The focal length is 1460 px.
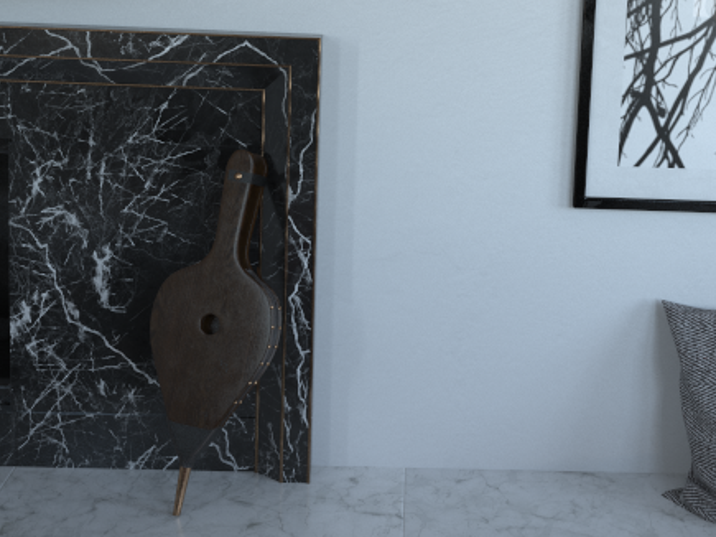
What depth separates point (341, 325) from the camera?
258 cm

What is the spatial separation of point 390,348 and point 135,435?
46 cm

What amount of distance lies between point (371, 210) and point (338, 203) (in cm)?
6

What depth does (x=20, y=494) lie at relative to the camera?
2.52 metres

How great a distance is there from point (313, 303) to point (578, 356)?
481 millimetres

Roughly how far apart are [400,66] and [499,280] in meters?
0.41

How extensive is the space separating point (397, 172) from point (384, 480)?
54 centimetres

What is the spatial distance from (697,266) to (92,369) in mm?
1058

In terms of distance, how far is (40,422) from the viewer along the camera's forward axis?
8.57 feet

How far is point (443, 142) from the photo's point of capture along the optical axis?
249 centimetres

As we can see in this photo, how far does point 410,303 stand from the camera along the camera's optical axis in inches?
101

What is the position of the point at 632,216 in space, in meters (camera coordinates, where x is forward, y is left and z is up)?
(2.51, -0.48, 0.09)

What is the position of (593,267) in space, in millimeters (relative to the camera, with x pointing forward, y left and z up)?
(2535, -411, 0)

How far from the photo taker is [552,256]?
253 centimetres

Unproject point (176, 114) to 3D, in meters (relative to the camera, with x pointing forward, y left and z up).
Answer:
(2.46, 0.30, 0.26)

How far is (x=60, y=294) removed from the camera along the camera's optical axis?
2.55 meters

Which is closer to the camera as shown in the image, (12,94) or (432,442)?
(12,94)

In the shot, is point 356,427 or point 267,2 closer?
point 267,2

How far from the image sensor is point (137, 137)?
8.12 feet

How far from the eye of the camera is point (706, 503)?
96.1 inches

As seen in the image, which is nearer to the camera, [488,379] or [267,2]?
[267,2]
